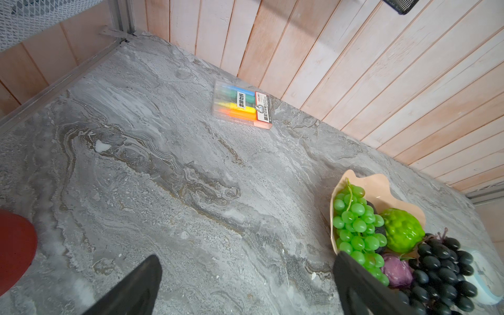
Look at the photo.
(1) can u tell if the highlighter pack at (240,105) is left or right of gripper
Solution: left
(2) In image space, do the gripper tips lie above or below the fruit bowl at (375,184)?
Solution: below
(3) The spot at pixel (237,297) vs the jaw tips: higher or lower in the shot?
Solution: lower
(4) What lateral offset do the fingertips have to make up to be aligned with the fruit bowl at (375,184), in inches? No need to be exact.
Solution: right by 10 in
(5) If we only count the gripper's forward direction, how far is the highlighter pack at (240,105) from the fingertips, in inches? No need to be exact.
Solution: around 13 in
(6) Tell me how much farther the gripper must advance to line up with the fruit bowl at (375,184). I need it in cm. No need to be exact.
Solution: around 23 cm
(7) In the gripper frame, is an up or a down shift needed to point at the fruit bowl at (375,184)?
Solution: down
